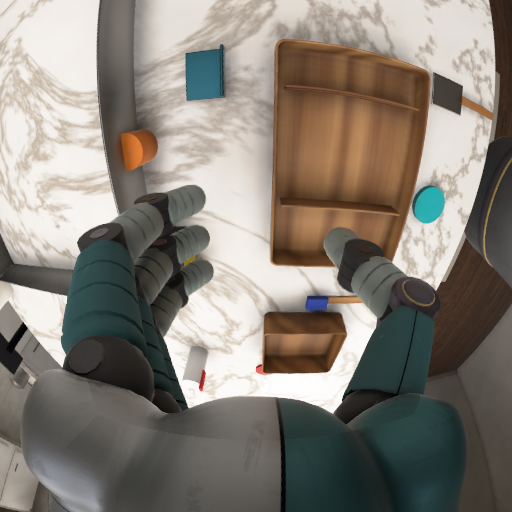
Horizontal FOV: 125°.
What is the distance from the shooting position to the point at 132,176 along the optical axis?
24.2 centimetres

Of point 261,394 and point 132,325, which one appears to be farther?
point 261,394

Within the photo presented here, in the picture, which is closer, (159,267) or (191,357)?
(159,267)

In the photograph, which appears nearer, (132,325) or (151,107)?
(132,325)

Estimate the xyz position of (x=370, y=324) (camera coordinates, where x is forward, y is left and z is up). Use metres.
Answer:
(0.409, -0.224, -0.134)

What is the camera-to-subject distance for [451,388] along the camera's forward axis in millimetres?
2341

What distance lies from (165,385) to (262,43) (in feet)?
0.99

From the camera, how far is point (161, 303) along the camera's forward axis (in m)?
0.17

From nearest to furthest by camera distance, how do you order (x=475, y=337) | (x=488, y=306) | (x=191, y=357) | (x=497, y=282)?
(x=191, y=357), (x=497, y=282), (x=488, y=306), (x=475, y=337)

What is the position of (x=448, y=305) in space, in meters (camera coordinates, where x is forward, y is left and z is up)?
(1.693, -1.857, -0.478)

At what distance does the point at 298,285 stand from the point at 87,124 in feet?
1.29

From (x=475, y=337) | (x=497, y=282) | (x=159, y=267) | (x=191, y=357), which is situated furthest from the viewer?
(x=475, y=337)

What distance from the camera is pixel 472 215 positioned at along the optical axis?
1.255 feet

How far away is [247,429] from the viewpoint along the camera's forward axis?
0.03 meters

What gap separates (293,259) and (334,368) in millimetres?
367

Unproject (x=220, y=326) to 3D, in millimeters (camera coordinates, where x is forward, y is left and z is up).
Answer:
(426, 67, -133)

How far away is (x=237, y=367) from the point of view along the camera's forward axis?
515 mm

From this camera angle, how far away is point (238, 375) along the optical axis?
0.54m

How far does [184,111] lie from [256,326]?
14.32 inches

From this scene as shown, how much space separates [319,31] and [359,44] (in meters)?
0.05

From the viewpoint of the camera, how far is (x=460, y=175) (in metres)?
0.23

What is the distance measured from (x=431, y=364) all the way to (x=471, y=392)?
1141mm

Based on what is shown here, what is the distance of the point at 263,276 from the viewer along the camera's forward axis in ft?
1.15
